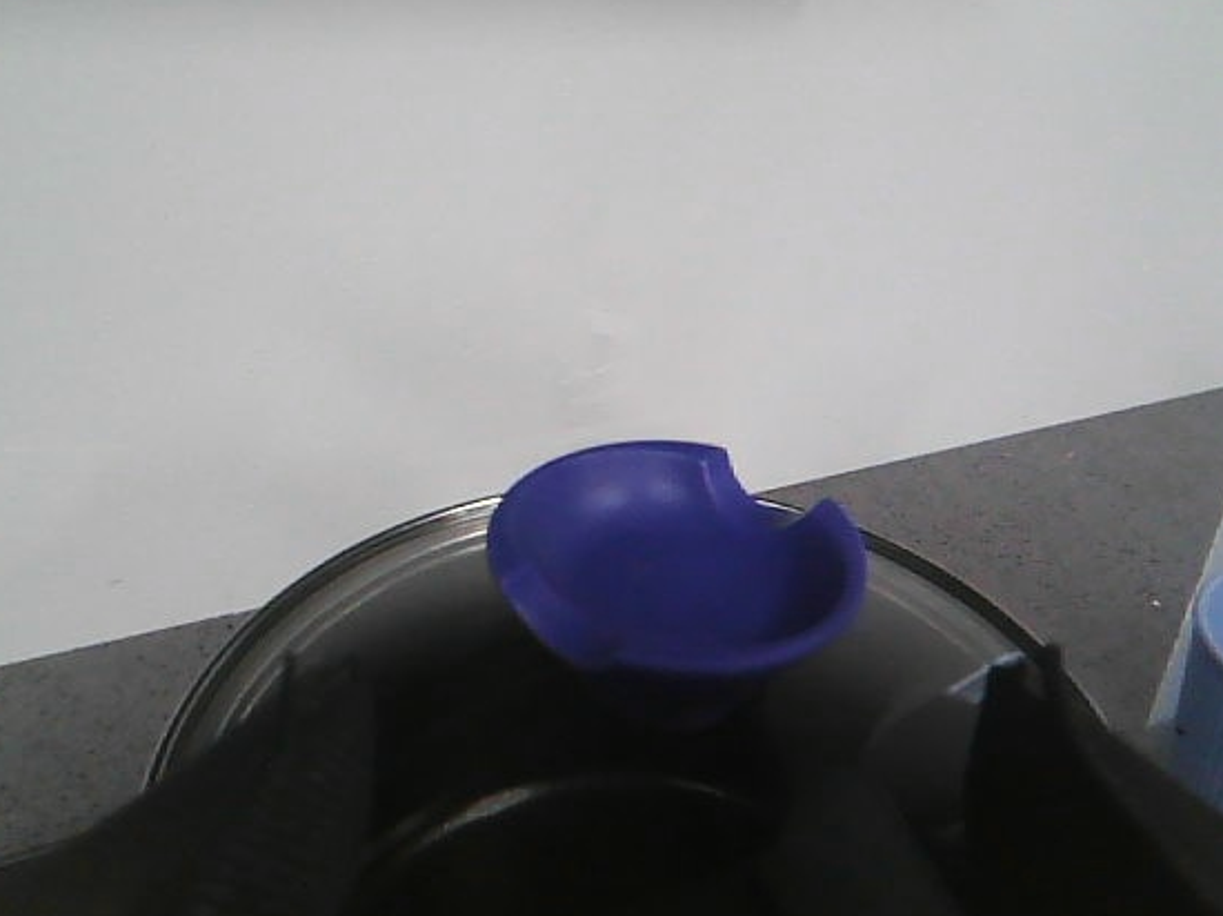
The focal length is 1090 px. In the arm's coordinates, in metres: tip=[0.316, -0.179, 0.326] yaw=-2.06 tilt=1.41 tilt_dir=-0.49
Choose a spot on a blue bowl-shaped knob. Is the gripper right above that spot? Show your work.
Blue bowl-shaped knob: pixel (674, 556)
Where the gripper would land: below the image
Offset right in the image ≈ 0.001 m
Offset up in the image ≈ 0.060 m
Image right, in the arm's axes = (cos(yaw), sin(yaw)) = (cos(-2.06), sin(-2.06)) = (-0.470, -0.883)
Image up, in the arm's axes = (-sin(yaw), cos(yaw)) = (0.883, -0.470)
Move = offset right * image right + offset up * image up = 0.001 * (-0.470, -0.883) + 0.060 * (0.883, -0.470) = (0.053, -0.029) m
Target = tip + move = (0.316, -0.179) + (0.053, -0.029) = (0.369, -0.208) m
Length of the move = sqrt(0.053^2 + (-0.029)^2) = 0.060 m
Lined up (within 0.02 m)? 0.060 >= 0.02, so no
